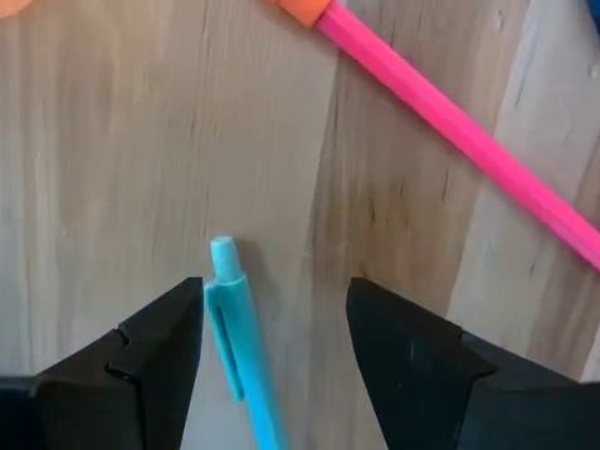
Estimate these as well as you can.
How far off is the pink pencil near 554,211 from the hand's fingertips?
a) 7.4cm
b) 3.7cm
a
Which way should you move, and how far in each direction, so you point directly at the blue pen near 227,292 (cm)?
left: 1.5cm, then up: 0.0cm
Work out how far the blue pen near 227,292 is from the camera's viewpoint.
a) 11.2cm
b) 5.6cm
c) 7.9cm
a
